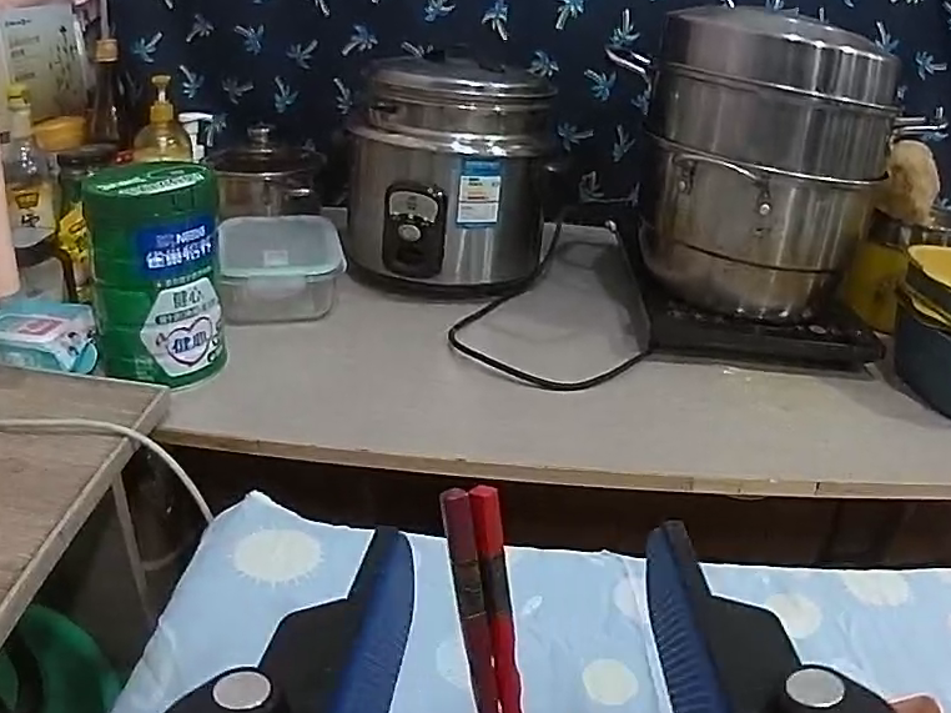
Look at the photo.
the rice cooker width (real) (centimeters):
22.8
